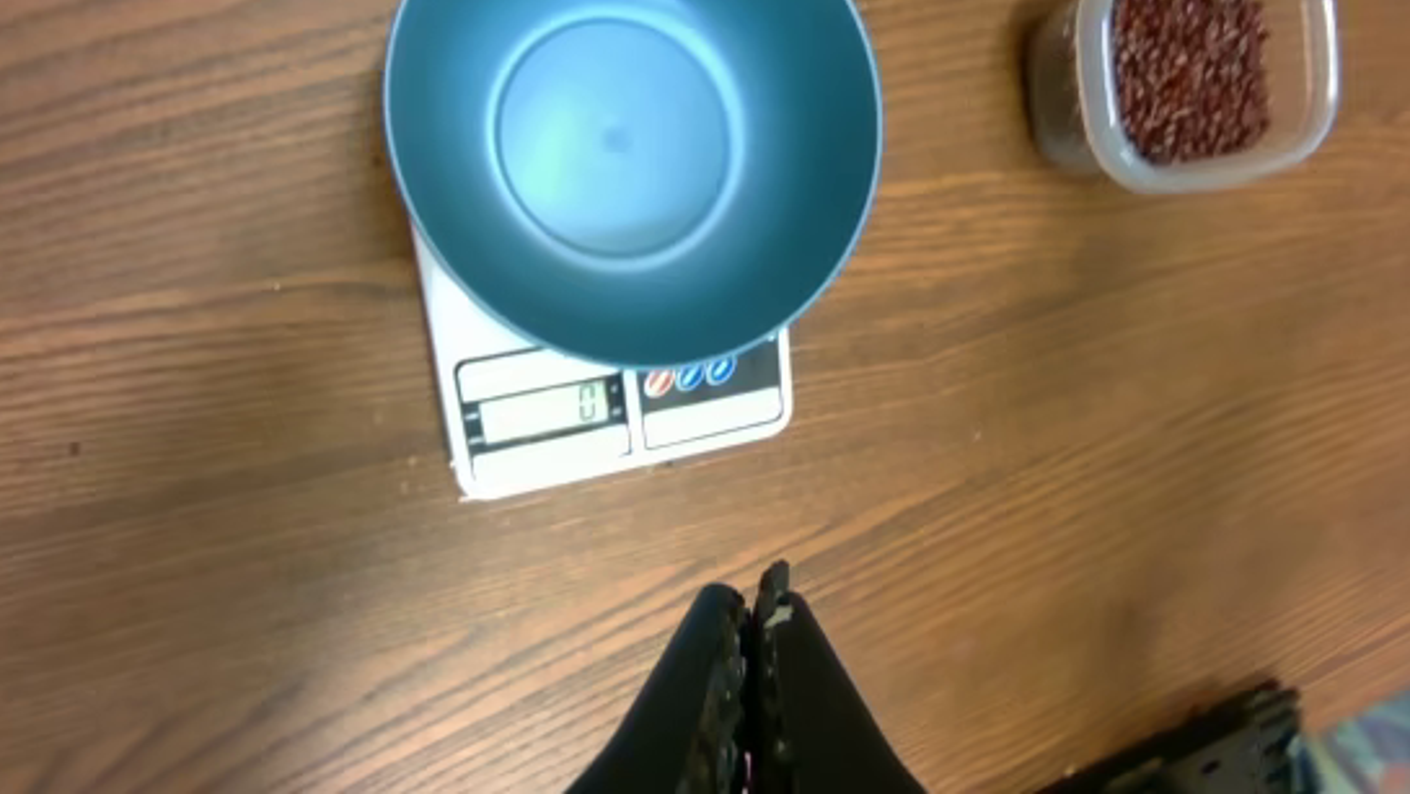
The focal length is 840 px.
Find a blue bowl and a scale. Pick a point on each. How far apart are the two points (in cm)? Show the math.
Blue bowl: pixel (635, 112), depth ~ 33.4 cm
Scale: pixel (554, 417), depth ~ 35.5 cm
Difference across the image ~ 12.9 cm
Depth difference = 35.5 - 33.4 = 2.1 cm
Distance = sqrt(difference across the image**2 + depth difference**2) = sqrt(12.9**2 + 2.1**2) = 13.1 cm
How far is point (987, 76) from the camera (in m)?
0.440
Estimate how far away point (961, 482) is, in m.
0.458
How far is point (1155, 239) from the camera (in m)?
0.493
